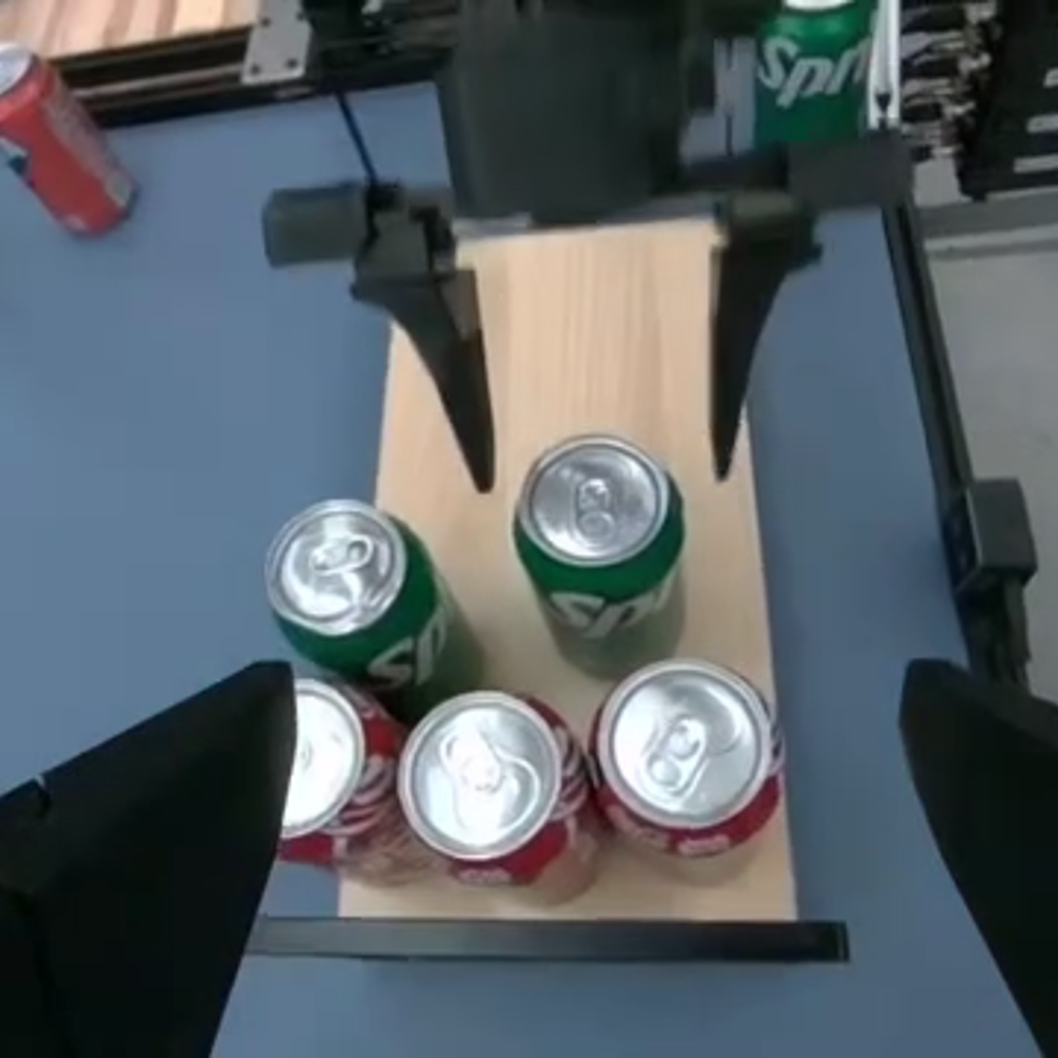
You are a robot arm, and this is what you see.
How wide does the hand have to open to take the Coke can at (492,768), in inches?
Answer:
2.5 in.
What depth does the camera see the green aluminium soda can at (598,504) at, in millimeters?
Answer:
339 mm.
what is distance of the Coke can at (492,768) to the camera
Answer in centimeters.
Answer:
30.7 cm.
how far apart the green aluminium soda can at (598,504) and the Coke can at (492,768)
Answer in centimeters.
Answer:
9.9 cm.
